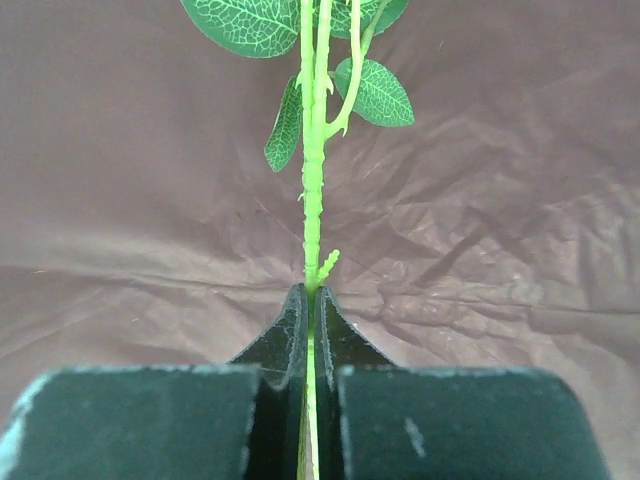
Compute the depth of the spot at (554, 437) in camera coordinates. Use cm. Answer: ~3.0 cm.
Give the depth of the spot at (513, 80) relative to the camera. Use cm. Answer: ~19.0 cm.
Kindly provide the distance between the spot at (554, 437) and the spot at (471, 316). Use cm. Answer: ~18.5 cm.
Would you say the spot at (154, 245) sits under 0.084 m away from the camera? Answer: No.
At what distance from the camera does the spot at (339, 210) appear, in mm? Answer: ~197 mm.
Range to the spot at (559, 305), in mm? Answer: ~202 mm.
